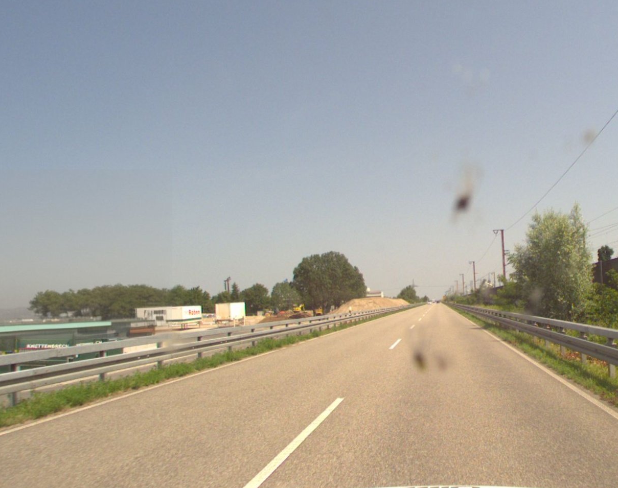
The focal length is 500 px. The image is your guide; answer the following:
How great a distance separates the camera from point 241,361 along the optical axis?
46.6 feet

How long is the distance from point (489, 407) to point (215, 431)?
3561 mm

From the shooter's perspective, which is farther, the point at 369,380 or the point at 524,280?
the point at 524,280

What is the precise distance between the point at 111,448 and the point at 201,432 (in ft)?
2.95

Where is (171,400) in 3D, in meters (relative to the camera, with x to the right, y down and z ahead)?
(-2.08, 2.49, 8.49)

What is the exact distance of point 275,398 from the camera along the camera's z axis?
8.12 metres

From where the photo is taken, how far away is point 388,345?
53.8ft

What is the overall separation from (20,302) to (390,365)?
3326 centimetres

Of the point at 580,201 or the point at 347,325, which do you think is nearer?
the point at 580,201

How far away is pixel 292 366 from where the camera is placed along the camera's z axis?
1214 cm

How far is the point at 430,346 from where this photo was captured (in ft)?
50.4

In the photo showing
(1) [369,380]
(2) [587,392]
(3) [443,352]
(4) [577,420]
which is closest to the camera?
(4) [577,420]

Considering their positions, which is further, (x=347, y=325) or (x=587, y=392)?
(x=347, y=325)

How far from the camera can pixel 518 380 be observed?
326 inches

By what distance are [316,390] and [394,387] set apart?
1.36 m

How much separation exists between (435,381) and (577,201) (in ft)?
55.6

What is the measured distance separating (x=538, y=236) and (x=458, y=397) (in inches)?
754

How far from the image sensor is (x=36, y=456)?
5817 millimetres

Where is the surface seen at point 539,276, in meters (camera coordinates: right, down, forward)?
(11.54, 1.51, 22.94)

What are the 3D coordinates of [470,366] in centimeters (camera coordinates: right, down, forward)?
(362, 270, 1047)

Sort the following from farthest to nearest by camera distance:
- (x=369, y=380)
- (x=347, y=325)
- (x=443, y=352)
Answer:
1. (x=347, y=325)
2. (x=443, y=352)
3. (x=369, y=380)

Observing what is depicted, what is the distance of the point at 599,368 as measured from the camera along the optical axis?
30.9 ft

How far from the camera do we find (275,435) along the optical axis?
18.6 ft
